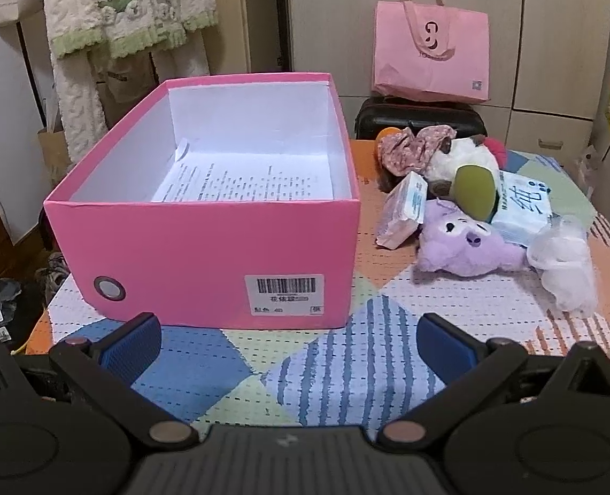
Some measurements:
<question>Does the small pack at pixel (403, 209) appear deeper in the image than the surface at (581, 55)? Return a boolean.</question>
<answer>False</answer>
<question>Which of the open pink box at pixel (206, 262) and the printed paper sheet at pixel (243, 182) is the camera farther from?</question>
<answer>Probably the printed paper sheet.</answer>
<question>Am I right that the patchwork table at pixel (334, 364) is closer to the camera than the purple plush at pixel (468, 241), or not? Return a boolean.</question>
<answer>True</answer>
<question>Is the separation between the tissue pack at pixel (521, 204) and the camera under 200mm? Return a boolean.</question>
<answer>False</answer>
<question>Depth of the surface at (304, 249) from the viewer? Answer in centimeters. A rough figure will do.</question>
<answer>23cm from the camera.</answer>
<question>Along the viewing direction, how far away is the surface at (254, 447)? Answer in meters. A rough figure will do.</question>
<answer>Around 0.05m.</answer>
